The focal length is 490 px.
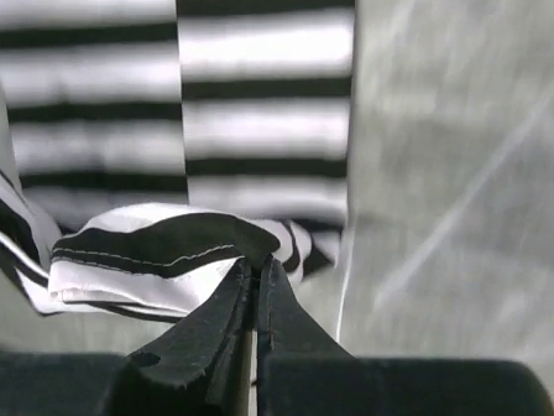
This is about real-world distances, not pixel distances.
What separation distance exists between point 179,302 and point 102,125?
0.136m

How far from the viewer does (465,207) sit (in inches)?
9.24

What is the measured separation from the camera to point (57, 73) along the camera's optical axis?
260mm

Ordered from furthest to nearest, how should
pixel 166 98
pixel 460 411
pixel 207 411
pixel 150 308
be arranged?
pixel 166 98, pixel 150 308, pixel 207 411, pixel 460 411

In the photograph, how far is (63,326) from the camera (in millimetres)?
303

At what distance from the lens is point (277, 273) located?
0.130m

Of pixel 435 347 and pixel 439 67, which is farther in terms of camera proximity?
pixel 435 347

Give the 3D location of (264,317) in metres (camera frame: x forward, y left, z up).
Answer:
(0.098, 0.003, -0.022)

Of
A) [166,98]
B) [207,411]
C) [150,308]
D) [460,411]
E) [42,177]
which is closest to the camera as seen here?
[460,411]

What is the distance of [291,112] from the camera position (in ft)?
0.788

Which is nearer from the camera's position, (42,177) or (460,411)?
(460,411)

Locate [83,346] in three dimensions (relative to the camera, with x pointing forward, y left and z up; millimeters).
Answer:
(304, 122, -87)

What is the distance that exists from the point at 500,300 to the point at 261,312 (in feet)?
0.605

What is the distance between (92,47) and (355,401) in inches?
10.29

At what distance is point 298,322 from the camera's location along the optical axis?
0.308 ft

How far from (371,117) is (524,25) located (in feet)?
0.248

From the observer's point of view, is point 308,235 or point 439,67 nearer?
point 439,67

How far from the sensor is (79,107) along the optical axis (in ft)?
0.861

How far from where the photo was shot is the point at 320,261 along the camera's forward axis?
25.6 centimetres

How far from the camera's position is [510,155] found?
0.225 metres

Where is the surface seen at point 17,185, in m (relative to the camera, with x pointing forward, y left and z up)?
(0.284, 0.152, 0.013)

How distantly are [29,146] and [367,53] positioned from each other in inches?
7.62

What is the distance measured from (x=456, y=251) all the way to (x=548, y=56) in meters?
0.097
